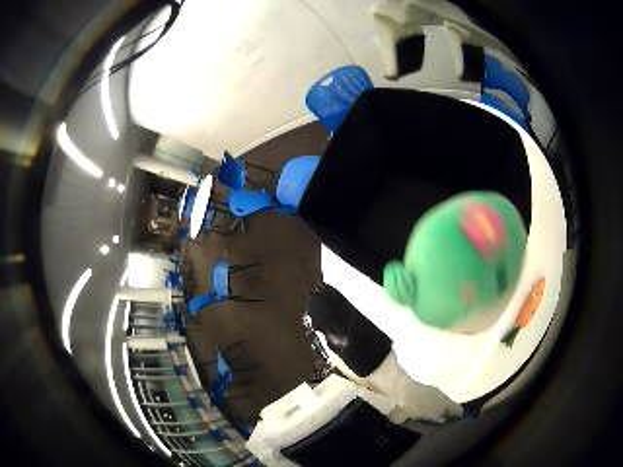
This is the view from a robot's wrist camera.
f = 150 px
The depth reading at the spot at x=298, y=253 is 171 centimeters.
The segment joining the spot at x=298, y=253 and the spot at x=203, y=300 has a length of 125 centimeters.
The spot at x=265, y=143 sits 287 centimeters from the camera.
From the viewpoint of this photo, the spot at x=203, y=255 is 353 centimeters away.
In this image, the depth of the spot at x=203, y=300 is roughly 133 centimeters.
